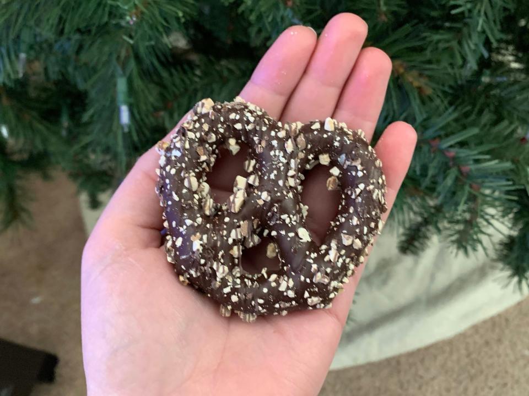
The chocolate-covered pretzel seen at (x=265, y=208) less wide than 4cm?
=> No
Looking at this photo, what's the depth of the chocolate-covered pretzel seen at (x=265, y=208) (centimeters)?
=> Approx. 24.1cm
